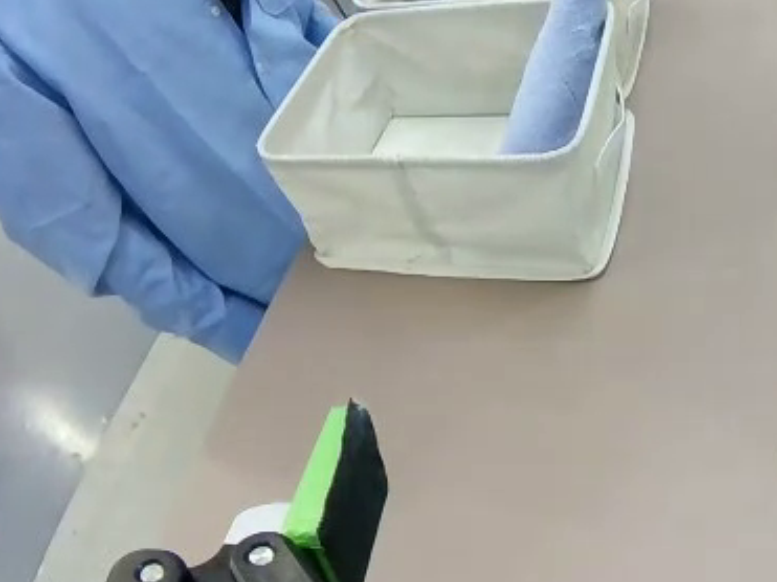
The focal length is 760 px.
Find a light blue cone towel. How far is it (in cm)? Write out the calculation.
Position in the image: (558, 55)
Edge pixels: (535, 47), (595, 65)
Apparent size = √((595 − 535)² + (65 − 47)²) = 63 px
True size ≈ 5.4 cm
Distance from the camera = focal length × true size / apparent size = 760 × 5.4 / 63 = 65.1 cm
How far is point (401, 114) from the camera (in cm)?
83.2
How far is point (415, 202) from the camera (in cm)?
59.8
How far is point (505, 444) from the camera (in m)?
0.53
